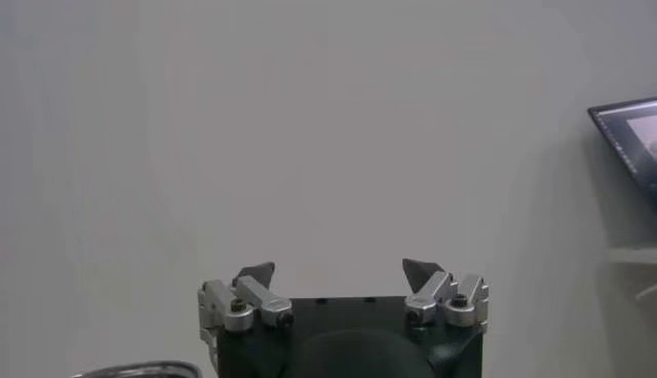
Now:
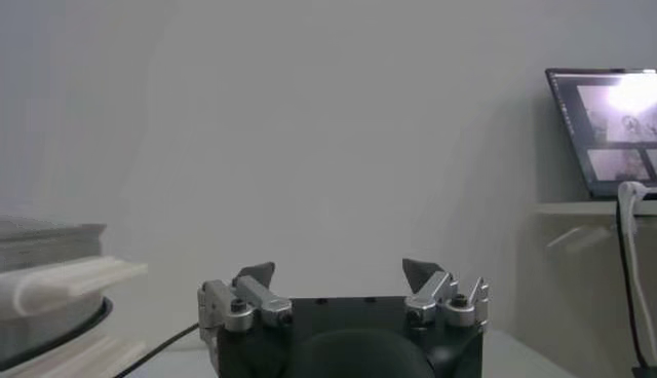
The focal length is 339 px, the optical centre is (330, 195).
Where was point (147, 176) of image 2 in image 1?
[210, 281]
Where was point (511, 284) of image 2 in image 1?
[602, 342]
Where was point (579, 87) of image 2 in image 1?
[629, 121]
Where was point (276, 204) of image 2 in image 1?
[337, 291]
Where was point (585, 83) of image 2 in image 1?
[635, 116]
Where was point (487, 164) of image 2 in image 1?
[545, 216]
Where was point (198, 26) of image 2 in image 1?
[240, 132]
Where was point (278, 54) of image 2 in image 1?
[317, 145]
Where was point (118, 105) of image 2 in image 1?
[177, 218]
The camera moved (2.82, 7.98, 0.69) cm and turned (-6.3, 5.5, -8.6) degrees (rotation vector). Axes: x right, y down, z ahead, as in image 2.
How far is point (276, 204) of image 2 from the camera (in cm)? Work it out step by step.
Match in image 1: (337, 291)
Lens distortion: small
Corrected for the turn = (337, 291) rotated by (6.3, -5.5, 8.6) degrees = (293, 250)
Parallax in y = 250 - 204 = 46 px
Pixels from centre = 250 - 195 = 55 px
Depth = (focal length · move down - pixels from centre · move ahead) / parallax = (339 · 7.98 - 55 · 0.69) / 46 = (2705.22 - 37.95) / 46 = 2667.27 / 46 = 58.0 cm
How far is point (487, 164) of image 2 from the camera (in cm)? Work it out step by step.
Match in image 1: (545, 216)
Lens distortion: small
Corrected for the turn = (545, 216) rotated by (6.3, -5.5, 8.6) degrees = (499, 206)
Parallax in y = 206 - 164 = 42 px
Pixels from centre = 206 - 195 = 11 px
Depth = (focal length · move down - pixels from centre · move ahead) / parallax = (339 · 7.98 - 11 · 0.69) / 42 = (2705.22 - 7.59) / 42 = 2697.63 / 42 = 64.2 cm
